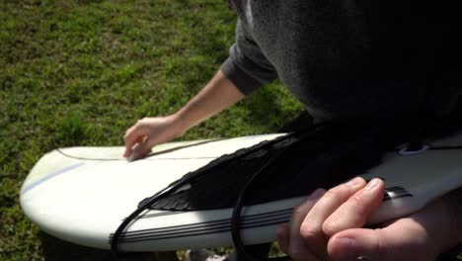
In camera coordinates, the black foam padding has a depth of 4.1 feet.
